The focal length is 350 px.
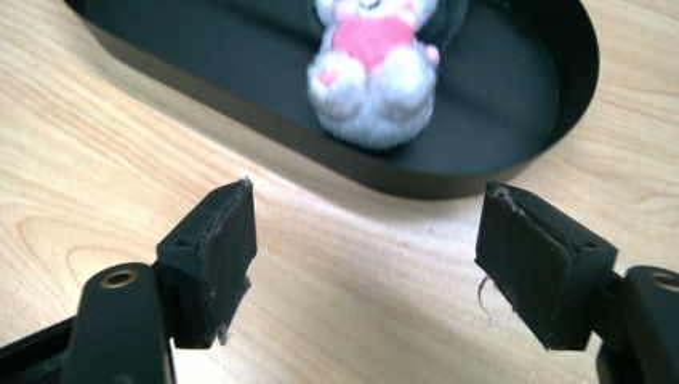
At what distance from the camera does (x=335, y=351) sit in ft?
0.460

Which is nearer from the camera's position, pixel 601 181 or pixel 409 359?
pixel 409 359

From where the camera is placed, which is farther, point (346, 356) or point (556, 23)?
point (556, 23)

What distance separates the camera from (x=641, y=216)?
0.163 metres

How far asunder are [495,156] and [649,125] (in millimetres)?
88

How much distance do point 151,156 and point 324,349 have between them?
125 millimetres

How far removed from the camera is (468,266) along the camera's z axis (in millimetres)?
153

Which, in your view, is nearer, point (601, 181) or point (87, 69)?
point (601, 181)

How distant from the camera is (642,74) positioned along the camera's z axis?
0.194m

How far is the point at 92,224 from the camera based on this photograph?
0.525 ft

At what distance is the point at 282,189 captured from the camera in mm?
167

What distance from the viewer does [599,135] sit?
0.587ft

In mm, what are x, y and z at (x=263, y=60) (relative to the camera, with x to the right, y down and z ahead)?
(-42, -73, 193)

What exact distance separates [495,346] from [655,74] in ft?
0.591

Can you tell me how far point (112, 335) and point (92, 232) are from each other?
133 mm

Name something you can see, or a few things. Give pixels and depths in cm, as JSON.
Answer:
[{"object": "plush toy", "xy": [372, 72], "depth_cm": 13.8}]

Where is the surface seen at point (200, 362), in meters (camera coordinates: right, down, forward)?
(-0.055, 0.069, 0.139)

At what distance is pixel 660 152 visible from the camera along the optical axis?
176 mm
